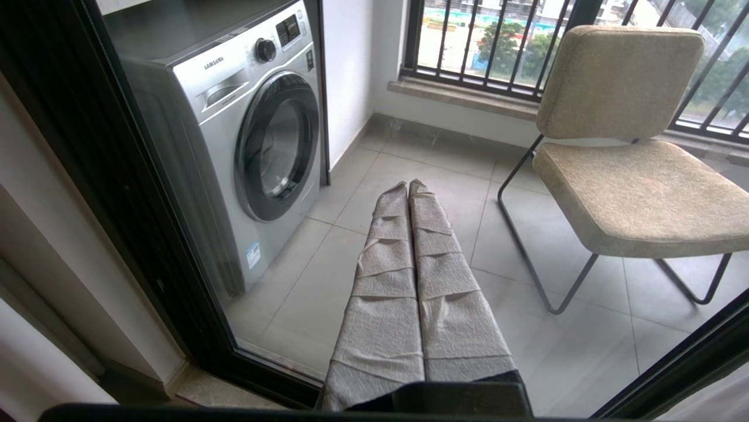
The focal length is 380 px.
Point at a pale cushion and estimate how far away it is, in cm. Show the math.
Pixel: (622, 69)
Edge pixels: (547, 82), (687, 82)
Span in the image = 687 − 547 = 140 px
Physical span ≈ 50.9 cm
Depth = focal length × physical span ÷ span in the image = 380 × 50.9 ÷ 140 = 138.2 cm
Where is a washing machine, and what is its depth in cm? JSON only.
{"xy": [217, 54], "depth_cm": 86.4}
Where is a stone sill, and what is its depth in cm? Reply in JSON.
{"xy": [705, 147], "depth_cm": 161.9}
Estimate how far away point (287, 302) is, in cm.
131.3
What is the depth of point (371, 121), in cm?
210.4
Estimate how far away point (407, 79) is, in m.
1.97
